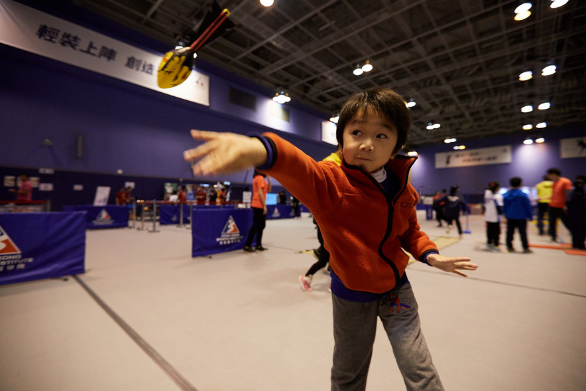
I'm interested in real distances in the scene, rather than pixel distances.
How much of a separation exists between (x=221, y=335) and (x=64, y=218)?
113 inches

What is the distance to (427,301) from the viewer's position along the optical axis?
253 centimetres

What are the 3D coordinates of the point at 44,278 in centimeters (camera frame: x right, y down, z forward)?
(-306, 102, 300)

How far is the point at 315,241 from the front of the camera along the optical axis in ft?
20.4

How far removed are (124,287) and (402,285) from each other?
3.11 metres

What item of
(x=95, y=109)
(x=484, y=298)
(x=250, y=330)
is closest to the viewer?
(x=250, y=330)

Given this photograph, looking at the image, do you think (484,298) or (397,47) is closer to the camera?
(484,298)

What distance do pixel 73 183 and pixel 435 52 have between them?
602 inches

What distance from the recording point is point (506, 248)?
5.29 metres

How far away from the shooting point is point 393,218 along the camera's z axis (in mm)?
931

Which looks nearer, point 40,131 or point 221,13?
point 221,13

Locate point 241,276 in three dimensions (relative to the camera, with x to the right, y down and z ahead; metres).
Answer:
(-0.70, 1.10, 3.33)

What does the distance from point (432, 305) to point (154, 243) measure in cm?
549

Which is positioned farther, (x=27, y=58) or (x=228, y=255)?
(x=27, y=58)

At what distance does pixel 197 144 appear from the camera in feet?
34.0

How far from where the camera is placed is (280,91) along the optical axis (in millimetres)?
10820

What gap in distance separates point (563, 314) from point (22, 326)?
184 inches

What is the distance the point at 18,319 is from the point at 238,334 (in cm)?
191

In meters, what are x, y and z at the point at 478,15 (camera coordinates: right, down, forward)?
(6.14, -5.93, 8.07)

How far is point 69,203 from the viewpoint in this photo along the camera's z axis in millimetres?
9594

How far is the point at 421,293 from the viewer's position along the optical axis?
2.74 m

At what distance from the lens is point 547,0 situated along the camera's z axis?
22.5ft

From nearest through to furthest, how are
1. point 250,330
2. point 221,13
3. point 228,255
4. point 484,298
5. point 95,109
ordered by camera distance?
point 250,330 < point 484,298 < point 221,13 < point 228,255 < point 95,109
